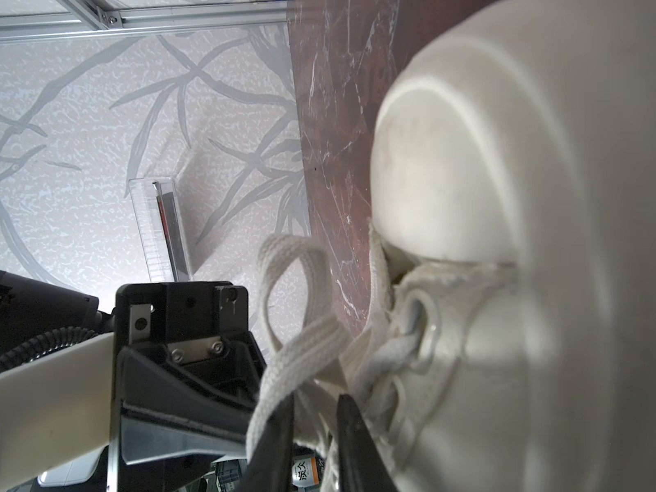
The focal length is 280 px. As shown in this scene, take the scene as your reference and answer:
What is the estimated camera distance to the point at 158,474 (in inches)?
5.11

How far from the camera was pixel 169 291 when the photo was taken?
0.150m

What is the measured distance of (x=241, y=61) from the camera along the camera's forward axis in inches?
25.39

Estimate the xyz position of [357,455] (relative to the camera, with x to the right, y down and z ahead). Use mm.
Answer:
(7, 47, 67)

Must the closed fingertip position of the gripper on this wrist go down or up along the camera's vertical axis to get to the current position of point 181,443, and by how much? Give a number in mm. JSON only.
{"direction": "down", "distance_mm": 21}

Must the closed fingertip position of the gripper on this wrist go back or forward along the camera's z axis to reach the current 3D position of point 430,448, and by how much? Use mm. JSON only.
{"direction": "back", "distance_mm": 21}

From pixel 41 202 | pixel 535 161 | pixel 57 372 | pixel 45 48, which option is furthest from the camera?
pixel 41 202

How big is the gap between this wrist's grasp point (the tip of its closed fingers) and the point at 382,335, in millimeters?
34

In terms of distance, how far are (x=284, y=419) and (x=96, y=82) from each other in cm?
82.4

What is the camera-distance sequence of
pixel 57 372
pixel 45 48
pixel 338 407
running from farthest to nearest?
pixel 45 48
pixel 57 372
pixel 338 407

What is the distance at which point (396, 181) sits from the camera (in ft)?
0.239

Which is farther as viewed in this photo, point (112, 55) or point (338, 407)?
point (112, 55)

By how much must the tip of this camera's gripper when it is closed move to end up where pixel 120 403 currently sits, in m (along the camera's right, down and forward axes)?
(-0.088, 0.016, 0.027)

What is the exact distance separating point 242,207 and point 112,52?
41.7 centimetres

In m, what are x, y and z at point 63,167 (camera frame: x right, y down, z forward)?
(-0.624, -0.175, 0.618)

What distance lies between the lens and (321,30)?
0.327 meters

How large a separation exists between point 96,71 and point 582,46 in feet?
2.778

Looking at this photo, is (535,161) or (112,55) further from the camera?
(112,55)

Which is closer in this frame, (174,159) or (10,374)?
(10,374)

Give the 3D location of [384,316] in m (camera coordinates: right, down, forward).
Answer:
(0.019, 0.023, 0.098)

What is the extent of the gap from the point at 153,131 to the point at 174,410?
71.7cm

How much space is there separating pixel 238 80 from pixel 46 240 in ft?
1.956

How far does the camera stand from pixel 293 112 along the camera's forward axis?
694 mm

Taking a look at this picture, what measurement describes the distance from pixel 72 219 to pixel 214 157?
1.231 feet

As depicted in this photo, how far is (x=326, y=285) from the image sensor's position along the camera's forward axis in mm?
92

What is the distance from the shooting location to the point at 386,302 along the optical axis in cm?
9.8

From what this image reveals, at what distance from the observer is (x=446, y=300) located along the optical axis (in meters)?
0.063
